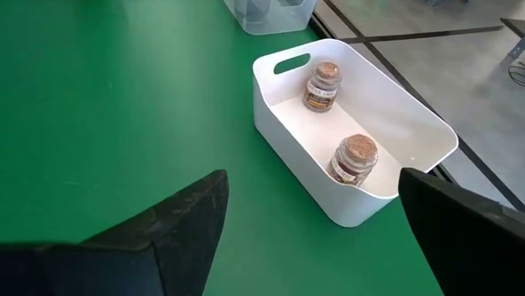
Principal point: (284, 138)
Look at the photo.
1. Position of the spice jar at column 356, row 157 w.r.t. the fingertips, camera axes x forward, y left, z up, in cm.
(16.6, -5.9, 0.1)
